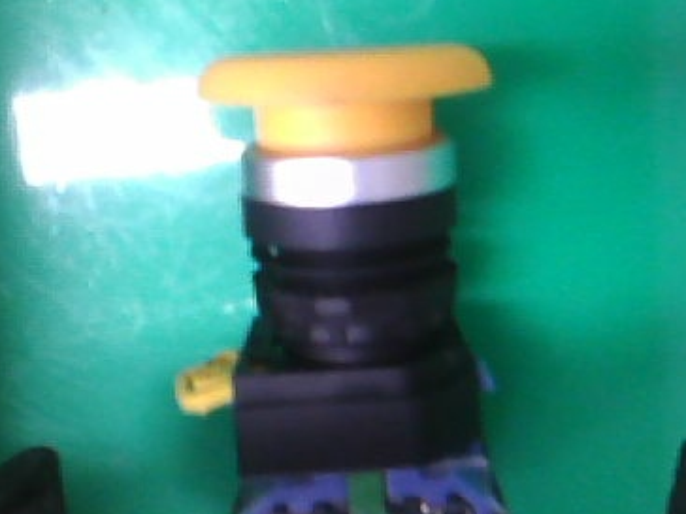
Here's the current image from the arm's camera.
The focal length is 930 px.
Work out how far the spot at (317, 398) is from the camera's viewpoint.
[A] 4.5 in
[B] 7.8 in
Answer:
[A]
how far away is the spot at (560, 356) from the camera in this shot
[A] 6.0 in
[B] 12.9 in
[C] 8.8 in
Answer:
[A]
What is the distance between the camera and the spot at (408, 142)?
[A] 4.4 in
[B] 9.1 in
Answer:
[A]
Range to the spot at (255, 330)?
[A] 8.7 in
[B] 15.1 in
[C] 5.0 in
[D] 2.9 in
Answer:
[C]
Under 2 in from the camera, the spot at (57, 392)?
[A] Yes
[B] No
Answer:
[B]
How far does the spot at (639, 17) lie from the point of view of this shot?
[A] 2.6 in
[B] 5.7 in
[C] 1.2 in
Answer:
[B]
